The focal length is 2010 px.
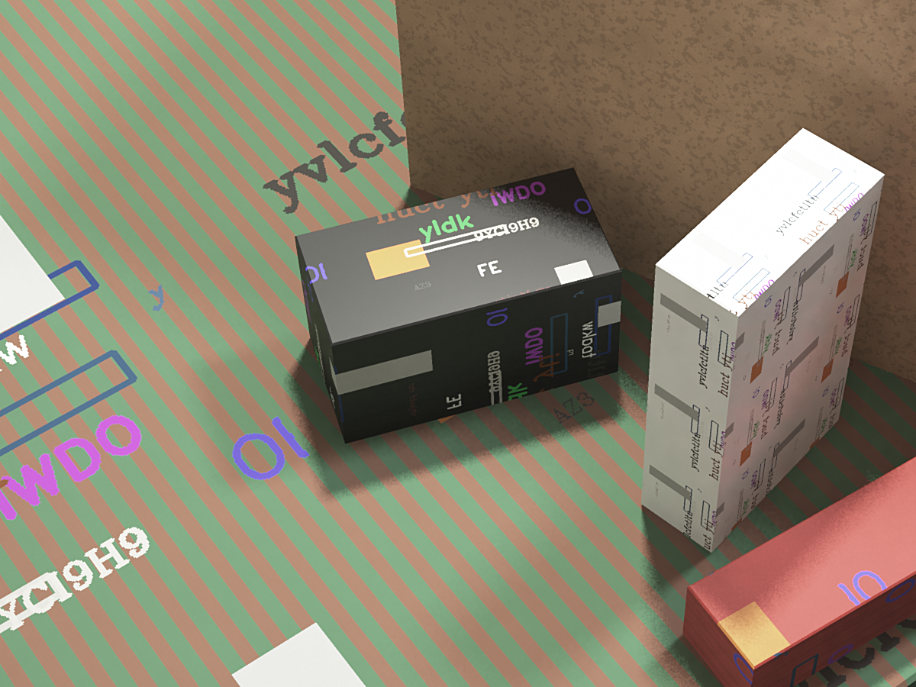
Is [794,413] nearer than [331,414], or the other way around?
[794,413]

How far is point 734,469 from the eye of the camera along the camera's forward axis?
2.645 ft

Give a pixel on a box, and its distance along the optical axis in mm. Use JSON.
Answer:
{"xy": [755, 336], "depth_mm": 742}

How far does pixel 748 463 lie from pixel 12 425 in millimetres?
326

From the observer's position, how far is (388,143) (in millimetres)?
996

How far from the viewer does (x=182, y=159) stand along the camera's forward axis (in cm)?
99.4

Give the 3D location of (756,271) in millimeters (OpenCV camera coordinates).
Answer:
(108, -26, 730)

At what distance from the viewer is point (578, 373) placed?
2.933ft

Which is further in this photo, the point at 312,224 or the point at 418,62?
the point at 312,224

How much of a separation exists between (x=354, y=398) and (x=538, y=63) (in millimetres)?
164

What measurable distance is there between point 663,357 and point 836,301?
77mm

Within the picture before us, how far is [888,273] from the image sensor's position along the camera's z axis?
33.49 inches

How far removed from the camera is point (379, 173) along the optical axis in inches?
38.71

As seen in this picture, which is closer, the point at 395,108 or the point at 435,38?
the point at 435,38

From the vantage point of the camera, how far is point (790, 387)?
806 millimetres

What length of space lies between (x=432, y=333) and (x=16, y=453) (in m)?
0.197

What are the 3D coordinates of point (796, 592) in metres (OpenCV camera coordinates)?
(0.132, 0.097, 0.785)

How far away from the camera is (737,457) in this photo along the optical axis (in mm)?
801
